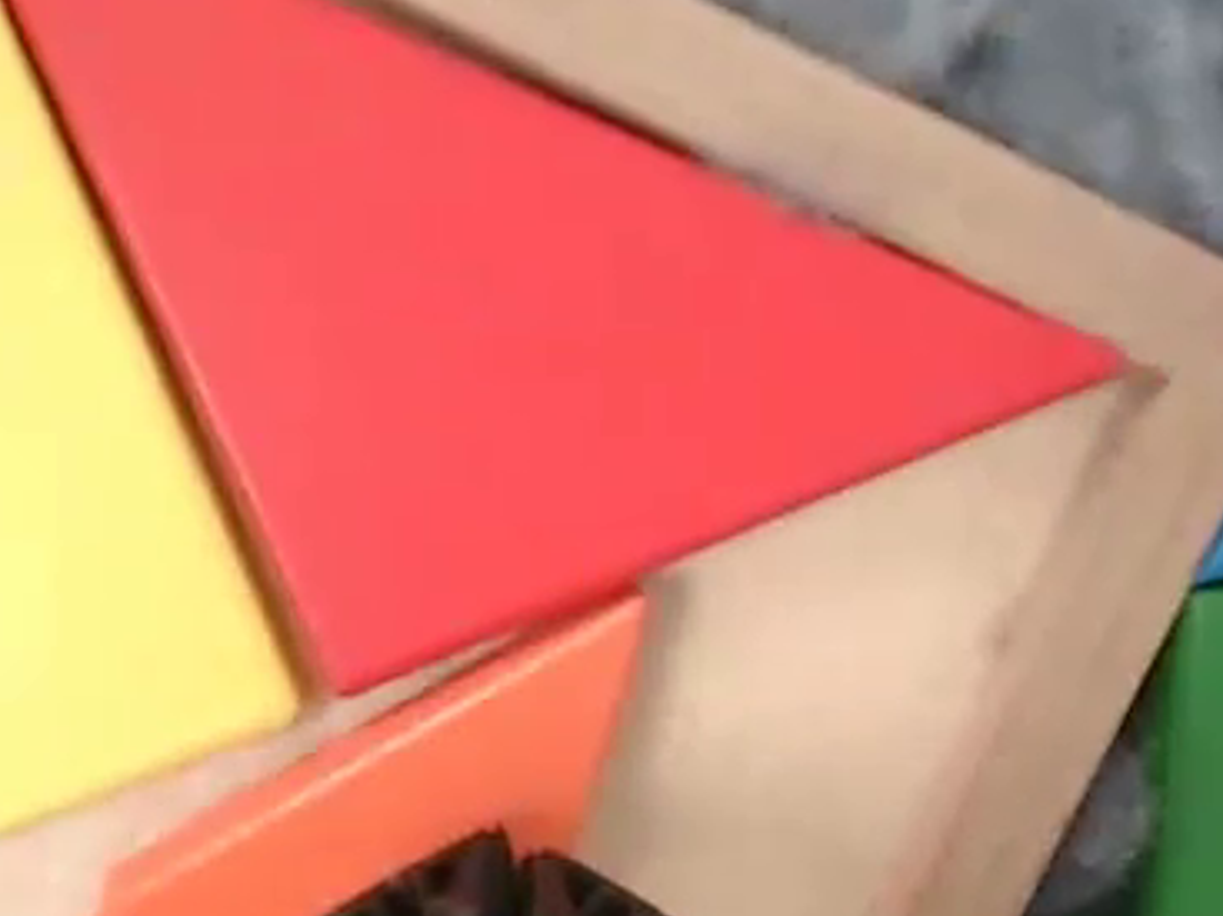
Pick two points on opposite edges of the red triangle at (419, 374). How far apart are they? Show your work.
Actual span ~ 4.7 cm
Edge pixels: (303, 636), (545, 94)
Apparent span = sqrt((545 - 303)**2 + (636 - 94)**2) = 594 px
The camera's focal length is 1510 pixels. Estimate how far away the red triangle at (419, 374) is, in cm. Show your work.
Depth = focal length * actual span / apparent span = 1510 * 4.7 / 594 = 11.9 cm
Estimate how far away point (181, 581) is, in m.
0.121
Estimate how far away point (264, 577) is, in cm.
12.6
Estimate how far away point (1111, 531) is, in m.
0.124
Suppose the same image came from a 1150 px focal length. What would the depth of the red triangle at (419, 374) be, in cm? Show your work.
Depth = focal length * actual span / apparent span = 1150 * 4.7 / 594 = 9.1 cm
